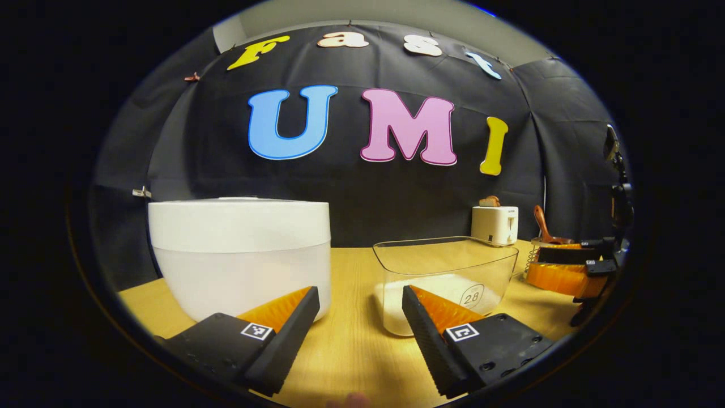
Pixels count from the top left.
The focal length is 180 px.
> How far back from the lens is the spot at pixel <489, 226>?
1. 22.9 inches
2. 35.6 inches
1.
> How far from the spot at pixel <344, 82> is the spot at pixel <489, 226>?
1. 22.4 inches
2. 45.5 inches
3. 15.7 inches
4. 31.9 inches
4.
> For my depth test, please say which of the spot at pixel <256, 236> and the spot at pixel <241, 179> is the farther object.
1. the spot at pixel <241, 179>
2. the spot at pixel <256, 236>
1.
